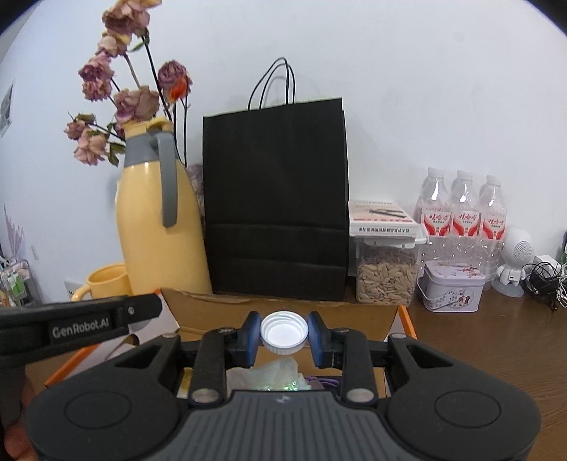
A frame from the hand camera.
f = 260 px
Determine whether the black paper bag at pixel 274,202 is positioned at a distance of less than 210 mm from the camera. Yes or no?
No

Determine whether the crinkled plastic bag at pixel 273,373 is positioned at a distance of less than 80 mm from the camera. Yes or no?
No

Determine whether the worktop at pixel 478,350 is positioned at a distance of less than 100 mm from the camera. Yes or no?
No

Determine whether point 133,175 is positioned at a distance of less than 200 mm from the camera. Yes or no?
No

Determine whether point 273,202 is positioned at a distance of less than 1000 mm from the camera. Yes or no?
Yes

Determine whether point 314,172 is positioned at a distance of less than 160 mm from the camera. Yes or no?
No

